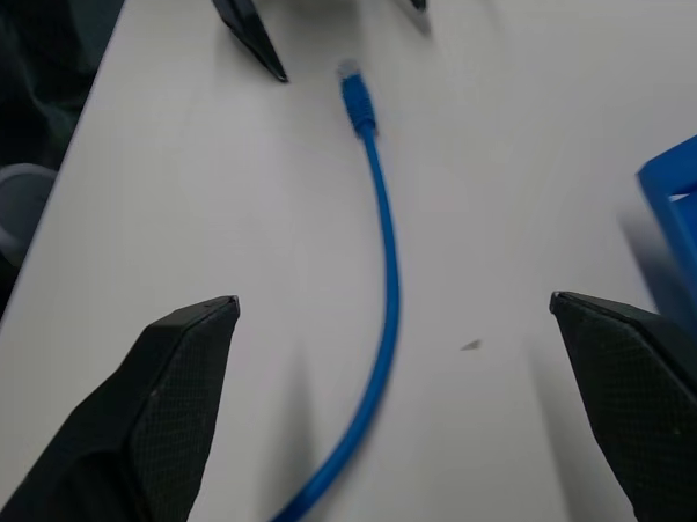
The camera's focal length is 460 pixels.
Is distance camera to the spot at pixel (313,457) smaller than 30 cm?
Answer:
yes
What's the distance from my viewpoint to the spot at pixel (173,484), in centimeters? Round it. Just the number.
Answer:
7
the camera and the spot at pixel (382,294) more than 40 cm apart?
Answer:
no
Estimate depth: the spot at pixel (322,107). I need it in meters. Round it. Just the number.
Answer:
0.21
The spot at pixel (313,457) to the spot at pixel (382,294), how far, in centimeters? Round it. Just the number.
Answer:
6
